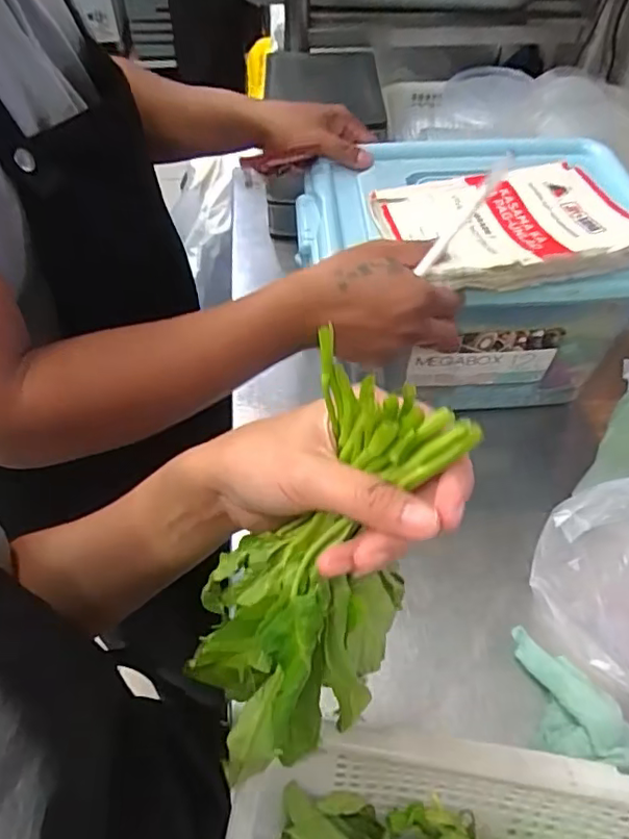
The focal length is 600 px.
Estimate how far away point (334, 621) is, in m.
0.234
